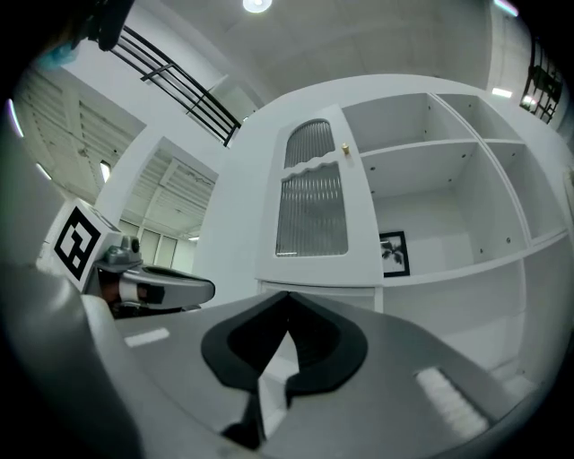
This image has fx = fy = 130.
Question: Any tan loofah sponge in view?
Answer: nope

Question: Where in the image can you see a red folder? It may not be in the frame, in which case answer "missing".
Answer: missing

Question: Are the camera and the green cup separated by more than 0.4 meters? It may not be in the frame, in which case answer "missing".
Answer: missing

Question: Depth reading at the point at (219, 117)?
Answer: about 1.70 meters

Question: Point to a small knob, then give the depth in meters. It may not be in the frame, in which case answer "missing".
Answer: (345, 150), 0.31 meters

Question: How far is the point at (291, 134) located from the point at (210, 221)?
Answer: about 1.06 meters

